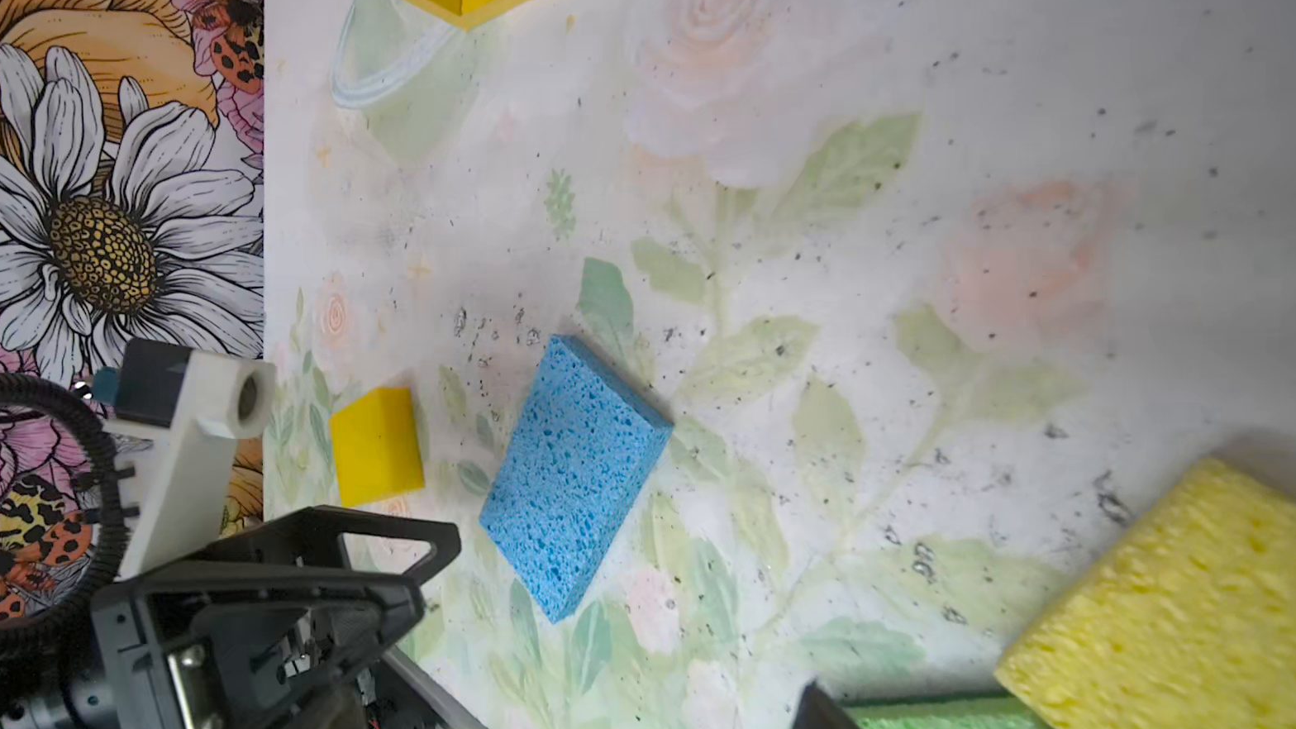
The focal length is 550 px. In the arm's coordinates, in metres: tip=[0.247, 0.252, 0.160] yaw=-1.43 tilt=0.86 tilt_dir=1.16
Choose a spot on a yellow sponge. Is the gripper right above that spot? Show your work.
Yellow sponge: at (1215, 650)
Where the gripper would land: (857, 530)
Gap right in the picture: about 0.085 m
Gap up in the picture: about -0.007 m
Picture right, in the arm's axes = (cos(yaw), sin(yaw)) = (cos(-1.43), sin(-1.43)) = (0.140, -0.990)
Picture up, in the arm's axes = (-sin(yaw), cos(yaw)) = (0.990, 0.140)
Move = gap right * picture right + gap up * picture up = 0.085 * (0.140, -0.990) + (-0.007) * (0.990, 0.140) = (0.005, -0.085) m
Goal = tip + move = (0.247, 0.252) + (0.005, -0.085) = (0.252, 0.167) m
Distance to move = sqrt(0.005^2 + (-0.085)^2) = 0.085 m
Lined up (within 0.02 m)? 0.085 >= 0.02, so no
